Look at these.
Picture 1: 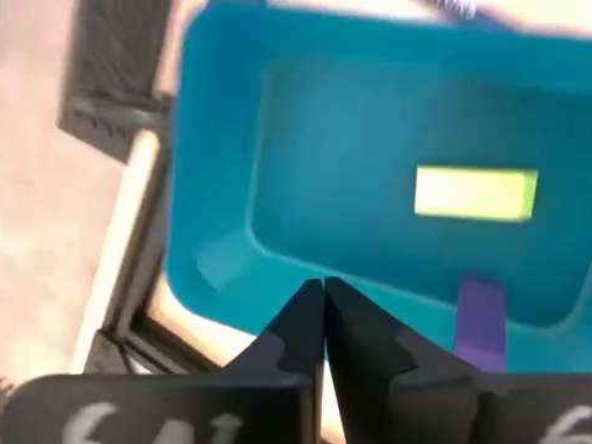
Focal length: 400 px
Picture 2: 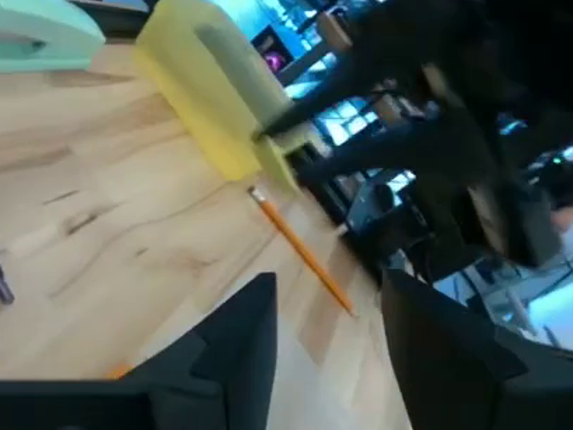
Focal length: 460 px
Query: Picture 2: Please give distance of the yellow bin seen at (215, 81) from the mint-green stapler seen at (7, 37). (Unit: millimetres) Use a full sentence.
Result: The yellow bin seen at (215, 81) and the mint-green stapler seen at (7, 37) sit about 179mm from each other.
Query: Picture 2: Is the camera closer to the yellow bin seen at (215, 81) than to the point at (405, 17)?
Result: nope
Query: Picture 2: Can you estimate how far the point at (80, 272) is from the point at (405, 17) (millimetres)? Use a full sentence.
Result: The distance from the point at (405, 17) to the point at (80, 272) is 214mm.
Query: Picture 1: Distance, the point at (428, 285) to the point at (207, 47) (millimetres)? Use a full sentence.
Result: From the point at (428, 285) to the point at (207, 47) it is 150mm.
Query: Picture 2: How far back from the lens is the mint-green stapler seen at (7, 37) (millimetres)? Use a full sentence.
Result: The camera depth at the mint-green stapler seen at (7, 37) is 281mm.
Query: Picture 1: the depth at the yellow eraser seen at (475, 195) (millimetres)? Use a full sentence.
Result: The photo places the yellow eraser seen at (475, 195) at a depth of 180mm.
